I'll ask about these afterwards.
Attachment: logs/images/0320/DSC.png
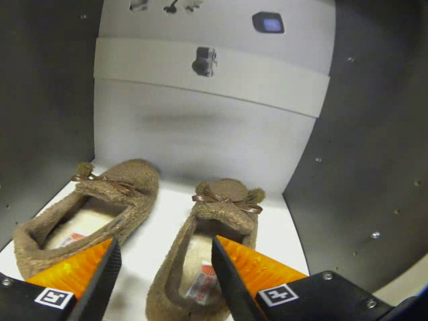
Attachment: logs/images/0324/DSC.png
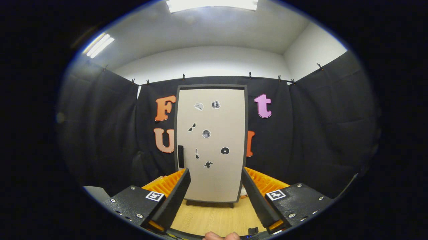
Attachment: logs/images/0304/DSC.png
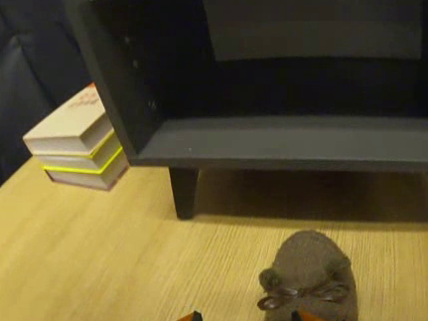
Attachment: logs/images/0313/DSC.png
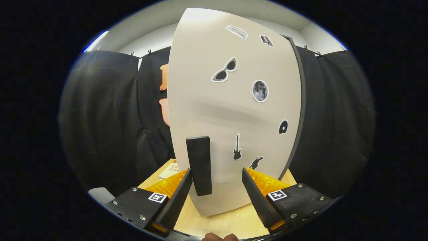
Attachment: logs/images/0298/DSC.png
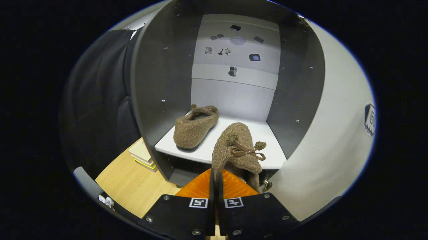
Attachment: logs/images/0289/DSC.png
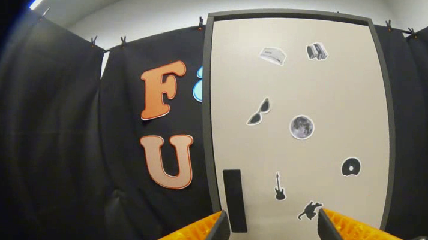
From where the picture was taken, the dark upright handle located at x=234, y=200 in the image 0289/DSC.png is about 0.320 meters away.
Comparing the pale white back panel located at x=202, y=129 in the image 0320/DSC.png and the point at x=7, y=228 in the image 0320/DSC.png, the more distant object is the pale white back panel located at x=202, y=129 in the image 0320/DSC.png.
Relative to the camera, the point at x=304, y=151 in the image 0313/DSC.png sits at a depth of 0.705 meters.
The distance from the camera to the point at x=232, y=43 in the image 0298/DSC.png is 0.317 meters.
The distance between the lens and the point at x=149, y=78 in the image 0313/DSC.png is 0.811 meters.
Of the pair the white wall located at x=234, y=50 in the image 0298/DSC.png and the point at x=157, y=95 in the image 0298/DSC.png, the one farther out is the white wall located at x=234, y=50 in the image 0298/DSC.png.
